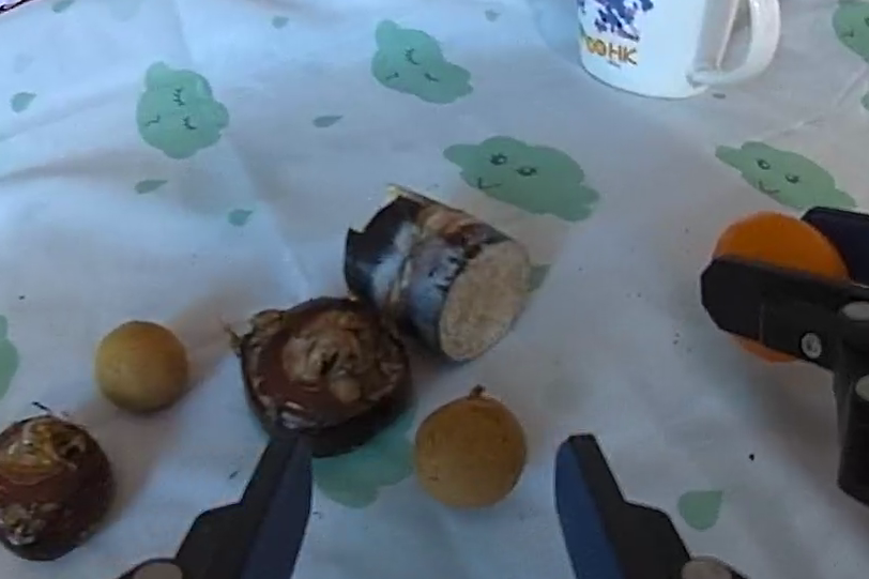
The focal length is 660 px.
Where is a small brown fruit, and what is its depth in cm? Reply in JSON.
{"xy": [470, 445], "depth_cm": 13.8}
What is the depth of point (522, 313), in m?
0.195
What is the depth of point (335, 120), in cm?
28.8
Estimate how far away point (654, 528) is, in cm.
8.5
